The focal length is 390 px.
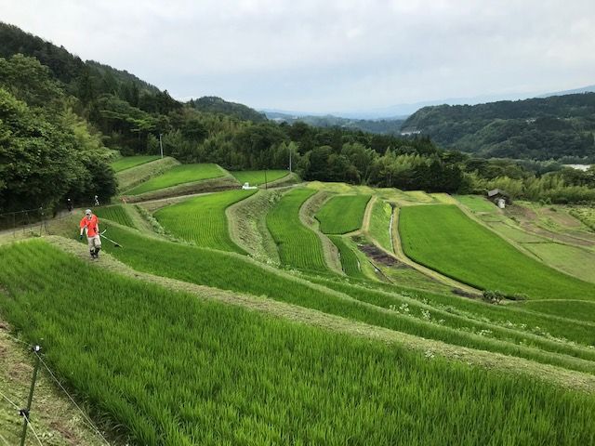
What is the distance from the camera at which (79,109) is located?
71.4 metres

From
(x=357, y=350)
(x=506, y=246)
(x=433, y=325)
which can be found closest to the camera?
(x=357, y=350)

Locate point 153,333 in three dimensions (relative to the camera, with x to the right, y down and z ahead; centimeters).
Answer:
(-218, 167, 594)

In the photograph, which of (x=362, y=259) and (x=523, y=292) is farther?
(x=362, y=259)

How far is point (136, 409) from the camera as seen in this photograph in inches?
161

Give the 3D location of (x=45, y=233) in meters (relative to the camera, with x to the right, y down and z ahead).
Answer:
(-12.06, 0.51, 18.72)

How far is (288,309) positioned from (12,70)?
3715 cm

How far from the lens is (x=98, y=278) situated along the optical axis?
895cm

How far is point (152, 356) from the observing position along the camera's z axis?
17.0 feet

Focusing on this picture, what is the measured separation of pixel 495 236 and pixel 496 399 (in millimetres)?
39056

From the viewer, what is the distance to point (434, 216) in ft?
160

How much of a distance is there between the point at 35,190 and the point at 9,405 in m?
20.1

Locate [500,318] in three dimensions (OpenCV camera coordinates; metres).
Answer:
(8.36, 3.92, 16.12)

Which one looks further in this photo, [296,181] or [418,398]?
[296,181]

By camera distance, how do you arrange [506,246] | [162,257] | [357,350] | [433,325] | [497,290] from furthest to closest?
1. [506,246]
2. [497,290]
3. [162,257]
4. [433,325]
5. [357,350]

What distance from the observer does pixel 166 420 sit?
3836mm

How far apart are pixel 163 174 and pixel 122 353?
5738 cm

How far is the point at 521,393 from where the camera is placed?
15.2ft

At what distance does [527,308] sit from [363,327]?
17969 mm

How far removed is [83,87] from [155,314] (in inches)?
3172

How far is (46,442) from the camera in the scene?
12.5 ft

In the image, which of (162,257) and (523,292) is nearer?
(162,257)

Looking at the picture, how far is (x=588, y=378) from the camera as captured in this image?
18.5 ft
